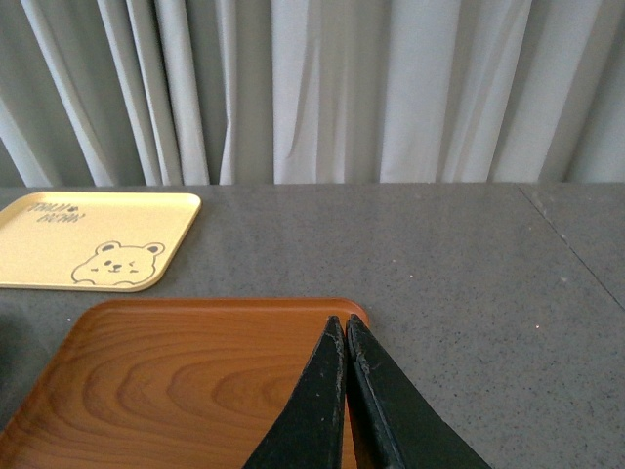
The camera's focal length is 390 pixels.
Camera-to-point at <374, 164> range?
Answer:
67.0 cm from the camera.
What's the straight distance from the point at <234, 93> over to the point at <555, 344>?
Answer:
I'd say 52.2 cm.
From where this photo was taken, how far away is the point at <555, 344>?
Answer:
Depth: 38.3 cm.
If I'm looking through this camera, how far away is the point at <234, 93>?
Answer:
58.2 cm.
What depth does the camera see the point at <94, 238> at?
Answer:
It's roughly 54.7 cm from the lens.
How far away does the point at <298, 106> sit from the point where this was shot?
Answer:
Approximately 57.4 cm.
How far away does the point at <275, 152> sit from the point where this was shot?
Answer:
Estimated at 63.8 cm.
